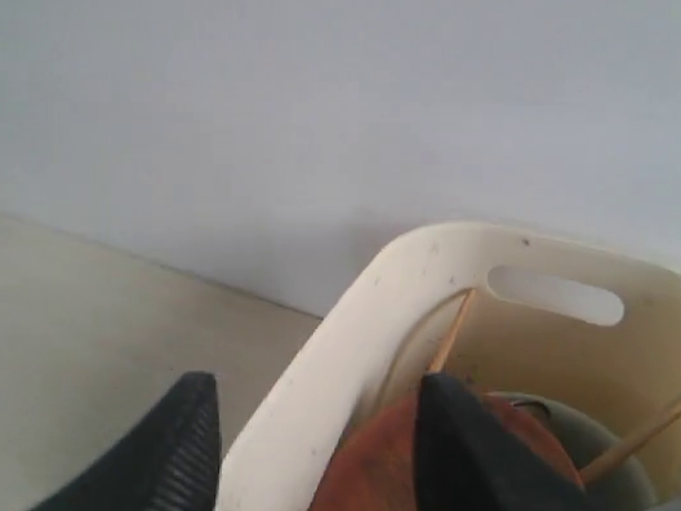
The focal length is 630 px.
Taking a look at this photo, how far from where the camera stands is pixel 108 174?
21.35 inches

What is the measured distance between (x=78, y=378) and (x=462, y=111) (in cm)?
35.2

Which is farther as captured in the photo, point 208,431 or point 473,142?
point 473,142

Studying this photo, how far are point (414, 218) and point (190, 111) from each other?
0.178 metres

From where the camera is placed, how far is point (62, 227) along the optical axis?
2.090 feet

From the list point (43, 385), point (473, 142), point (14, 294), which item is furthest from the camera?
point (14, 294)

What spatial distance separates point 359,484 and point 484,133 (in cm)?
20.1

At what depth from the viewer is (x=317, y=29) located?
1.189ft

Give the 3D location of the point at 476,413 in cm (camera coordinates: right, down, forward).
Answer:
(2.1, 2.4, 10.0)

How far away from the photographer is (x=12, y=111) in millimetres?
554

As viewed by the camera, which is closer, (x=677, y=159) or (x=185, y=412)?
(x=185, y=412)

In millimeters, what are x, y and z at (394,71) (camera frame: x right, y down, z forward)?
(30, -103, 357)

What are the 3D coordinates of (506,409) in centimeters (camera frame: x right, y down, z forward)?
(8.0, 7.4, 31.3)

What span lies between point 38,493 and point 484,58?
1.268ft

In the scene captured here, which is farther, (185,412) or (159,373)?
(159,373)

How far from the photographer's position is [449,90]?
34.9 centimetres

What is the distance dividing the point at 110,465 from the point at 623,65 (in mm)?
294

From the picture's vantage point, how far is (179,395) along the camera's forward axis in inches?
4.08

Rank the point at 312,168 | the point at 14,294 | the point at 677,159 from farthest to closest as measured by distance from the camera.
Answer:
the point at 14,294 > the point at 312,168 > the point at 677,159

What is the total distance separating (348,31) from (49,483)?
1.144ft

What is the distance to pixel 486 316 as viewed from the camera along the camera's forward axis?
42.5 cm

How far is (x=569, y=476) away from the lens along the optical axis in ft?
0.916

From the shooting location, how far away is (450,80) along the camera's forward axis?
1.130 ft
